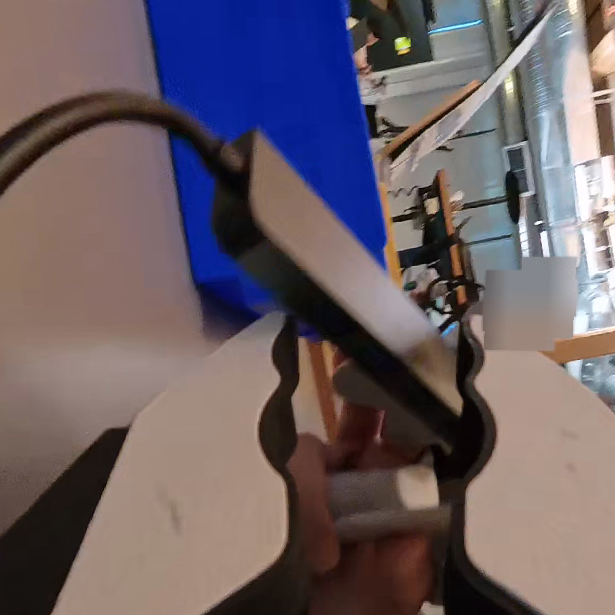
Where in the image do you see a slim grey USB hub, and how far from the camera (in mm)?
(326, 261), 120 mm

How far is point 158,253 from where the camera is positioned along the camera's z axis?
0.920 feet

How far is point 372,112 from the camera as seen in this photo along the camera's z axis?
4376mm

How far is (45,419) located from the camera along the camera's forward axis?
0.550 feet

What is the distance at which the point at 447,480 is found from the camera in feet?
0.74

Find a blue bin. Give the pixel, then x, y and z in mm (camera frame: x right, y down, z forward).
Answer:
(243,52), at (-29, -127, 322)

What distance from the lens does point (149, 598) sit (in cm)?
6.6

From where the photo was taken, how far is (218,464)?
0.09 metres

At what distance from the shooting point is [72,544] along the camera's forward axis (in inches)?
2.93
